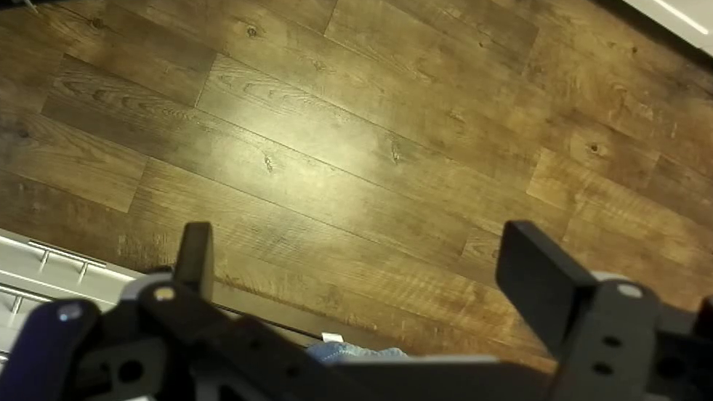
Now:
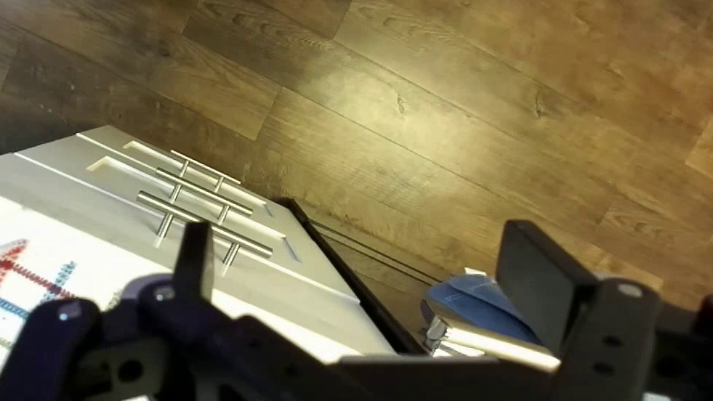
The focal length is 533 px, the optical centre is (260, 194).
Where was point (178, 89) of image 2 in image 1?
[41, 169]
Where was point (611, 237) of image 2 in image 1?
[472, 266]
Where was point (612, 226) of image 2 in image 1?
[472, 256]
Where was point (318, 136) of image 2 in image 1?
[191, 201]
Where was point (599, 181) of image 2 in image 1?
[456, 216]
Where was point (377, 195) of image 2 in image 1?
[255, 252]
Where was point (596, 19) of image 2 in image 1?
[435, 73]
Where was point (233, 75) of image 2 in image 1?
[98, 150]
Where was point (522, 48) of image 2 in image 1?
[374, 103]
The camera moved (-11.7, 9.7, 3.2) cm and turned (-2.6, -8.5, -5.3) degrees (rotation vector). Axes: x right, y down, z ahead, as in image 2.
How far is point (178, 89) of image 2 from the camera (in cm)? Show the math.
In image 1: (41, 169)
Lens distortion: small
Without the rotation = (41, 169) rotated by (2.6, 8.5, 5.3) degrees = (132, 131)
Disparity in x = 132 - 178 = -46 px
Pixels from centre = 132 - 260 = -128 px
Depth = (focal length · move right - pixels from centre · move ahead) / disparity = (533 · (-11.7) - (-128) · 3.2) / (-46) = (-6236.1 - (-409.6)) / (-46) = -5826.5 / (-46) = 126.7 cm
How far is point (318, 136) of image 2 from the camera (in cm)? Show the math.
In image 1: (191, 201)
Lens distortion: small
Without the rotation = (191, 201) rotated by (2.6, 8.5, 5.3) degrees = (271, 174)
Disparity in x = 271 - 318 = -47 px
Pixels from centre = 271 - 260 = 11 px
Depth = (focal length · move right - pixels from centre · move ahead) / disparity = (533 · (-11.7) - 11 · 3.2) / (-47) = (-6236.1 - 35.2) / (-47) = -6271.3 / (-47) = 133.4 cm
